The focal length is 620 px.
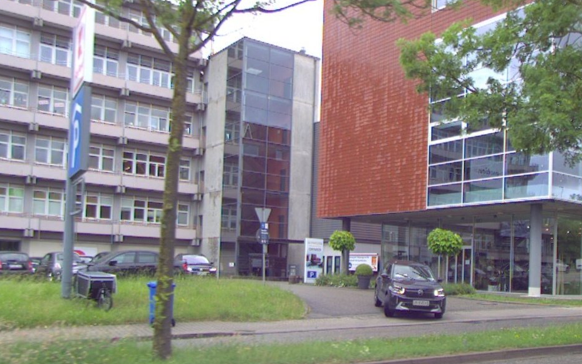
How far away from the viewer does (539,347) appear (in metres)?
10.7

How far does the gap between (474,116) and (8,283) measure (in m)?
12.8

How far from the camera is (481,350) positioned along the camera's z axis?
1000 centimetres

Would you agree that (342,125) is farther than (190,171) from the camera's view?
No

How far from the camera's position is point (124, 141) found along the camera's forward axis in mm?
58668

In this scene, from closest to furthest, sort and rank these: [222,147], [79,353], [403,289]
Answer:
1. [79,353]
2. [403,289]
3. [222,147]

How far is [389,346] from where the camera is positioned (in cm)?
976

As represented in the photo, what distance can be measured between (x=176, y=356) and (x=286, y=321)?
7.74m

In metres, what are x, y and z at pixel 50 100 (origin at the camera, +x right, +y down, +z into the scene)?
(-20.78, -6.69, 55.78)

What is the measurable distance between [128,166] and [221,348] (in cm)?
5952

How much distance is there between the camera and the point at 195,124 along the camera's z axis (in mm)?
63045

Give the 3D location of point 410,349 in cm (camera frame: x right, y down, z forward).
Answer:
(192, 258, 966)

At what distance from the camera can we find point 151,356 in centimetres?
845

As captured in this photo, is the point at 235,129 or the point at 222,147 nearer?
the point at 222,147

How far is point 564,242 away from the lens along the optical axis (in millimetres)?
47365

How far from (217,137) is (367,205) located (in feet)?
89.1

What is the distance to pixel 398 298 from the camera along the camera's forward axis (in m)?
18.1

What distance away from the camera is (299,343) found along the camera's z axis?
9.57 metres

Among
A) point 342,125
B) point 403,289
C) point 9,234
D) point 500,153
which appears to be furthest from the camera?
point 9,234

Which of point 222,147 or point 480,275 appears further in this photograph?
point 222,147

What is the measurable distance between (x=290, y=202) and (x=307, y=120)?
7.97 m

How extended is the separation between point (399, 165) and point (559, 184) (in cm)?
854

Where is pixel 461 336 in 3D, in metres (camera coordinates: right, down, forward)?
(2.86, 2.48, 10.03)
